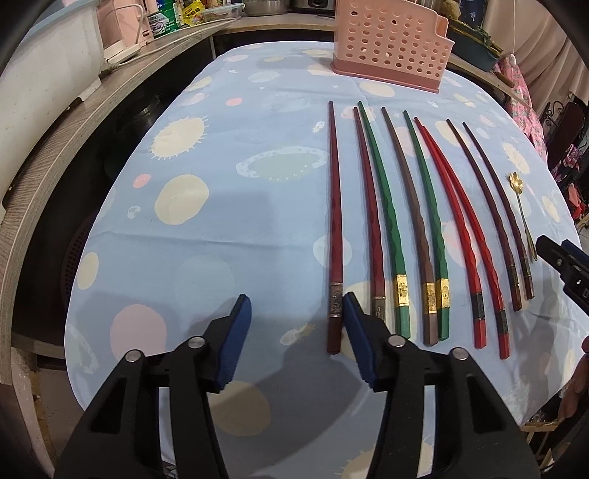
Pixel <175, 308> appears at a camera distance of 0.12 meters.
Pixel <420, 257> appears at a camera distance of 0.13 meters.
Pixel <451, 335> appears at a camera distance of 0.11 meters.
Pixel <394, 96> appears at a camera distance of 0.23 meters.
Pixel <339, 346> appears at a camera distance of 0.11 meters.
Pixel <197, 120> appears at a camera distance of 0.21 meters.
